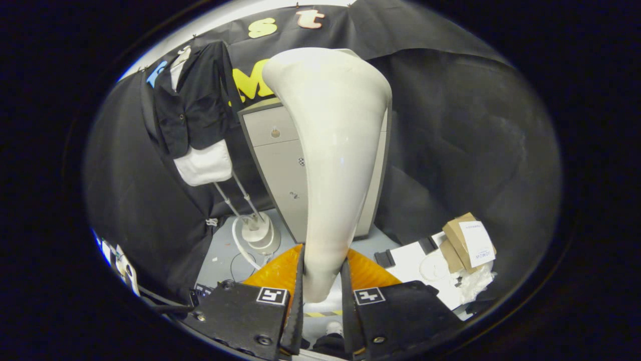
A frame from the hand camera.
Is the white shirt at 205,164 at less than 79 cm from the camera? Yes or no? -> yes
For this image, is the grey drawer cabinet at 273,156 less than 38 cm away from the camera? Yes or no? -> no
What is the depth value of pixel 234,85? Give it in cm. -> 45.6 cm
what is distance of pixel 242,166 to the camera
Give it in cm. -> 97.8 cm
